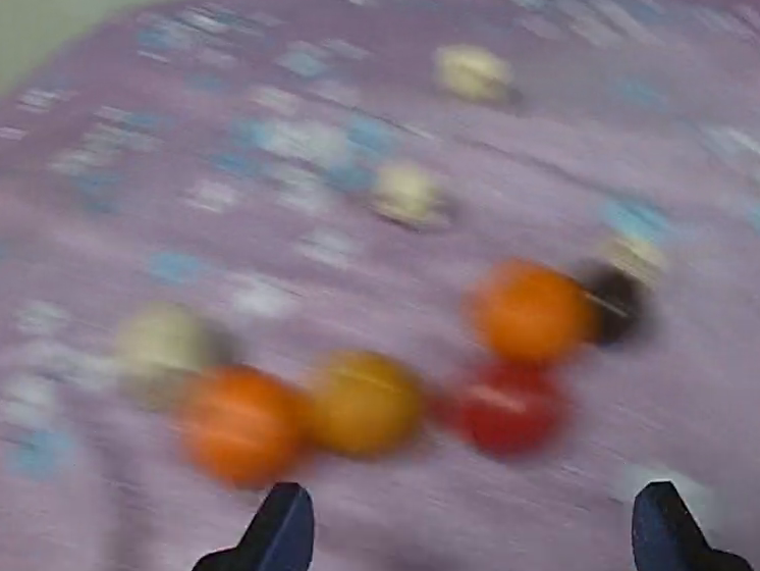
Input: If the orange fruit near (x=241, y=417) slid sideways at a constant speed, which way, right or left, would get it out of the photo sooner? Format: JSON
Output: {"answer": "left"}
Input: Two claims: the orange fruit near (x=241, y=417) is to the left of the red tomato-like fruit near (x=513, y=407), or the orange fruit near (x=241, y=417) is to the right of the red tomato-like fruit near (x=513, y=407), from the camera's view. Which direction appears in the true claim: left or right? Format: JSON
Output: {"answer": "left"}
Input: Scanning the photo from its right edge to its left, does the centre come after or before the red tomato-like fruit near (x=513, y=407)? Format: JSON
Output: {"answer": "after"}
